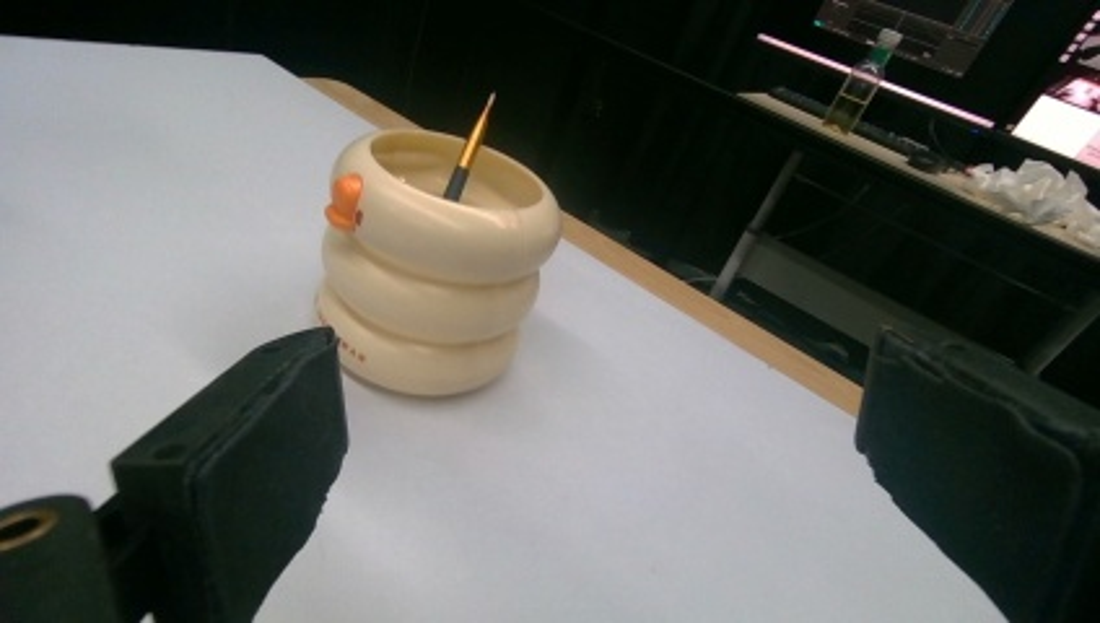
Q1. In the real world, how wide is the cream ribbed holder? Round it.
A1. 4 in

Q2. How far is the thin dark pencil at x=470, y=149 to the cream ribbed holder at x=434, y=263? Round it.
A2. 3 in

